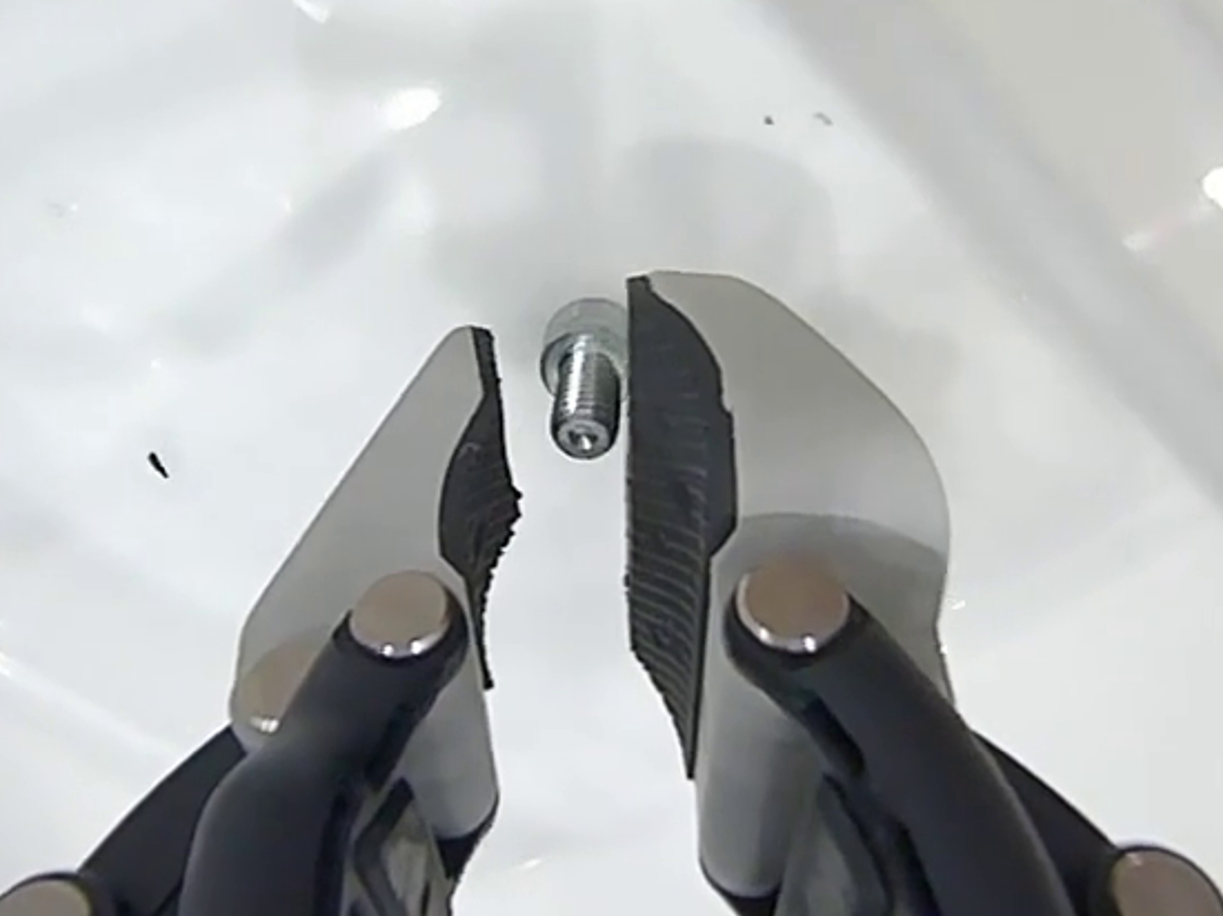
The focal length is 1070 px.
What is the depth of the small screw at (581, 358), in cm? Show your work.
Real size ≈ 2.1 cm
Endpoints: (581, 299), (581, 459)
Size in pixels = 459 − 299 = 160 px
Distance = focal length × real size ÷ size in pixels = 1070 × 2.1 ÷ 160 = 14.0 cm
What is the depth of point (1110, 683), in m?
0.172
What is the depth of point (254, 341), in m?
0.143
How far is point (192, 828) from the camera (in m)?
0.078
